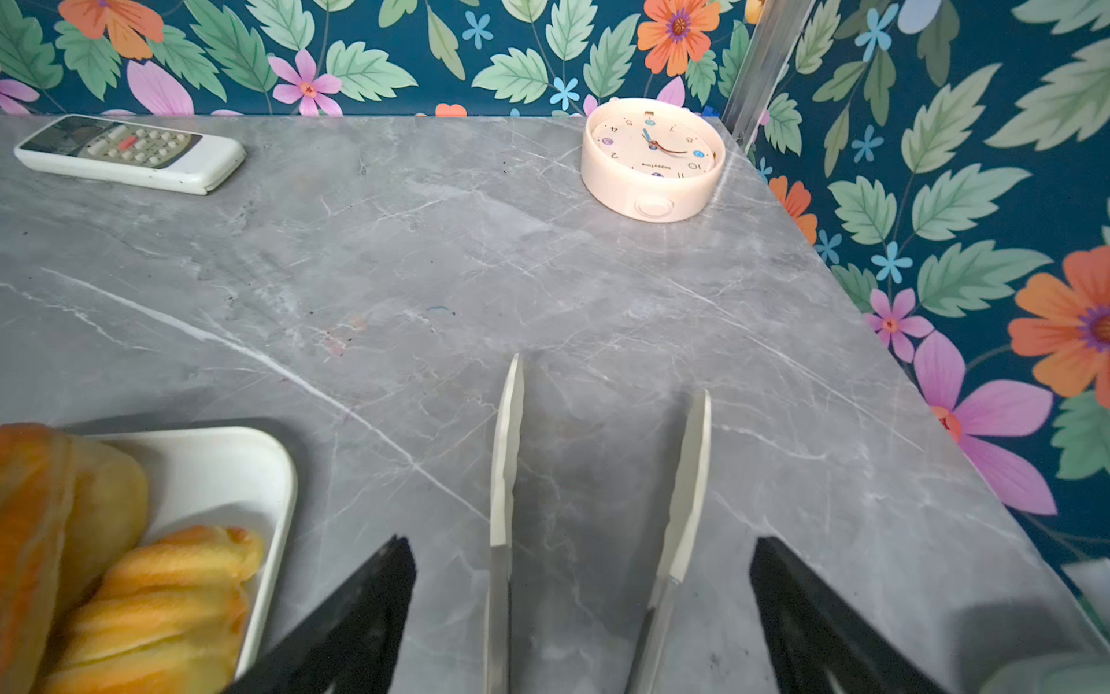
Operator: To move the remote control off the picture by the shortest route, should it be slid left or right?
Robot: left
Operator: Suppose something hits the remote control on the side next to the round clock. Does the remote control move left or right in the image?
Robot: left
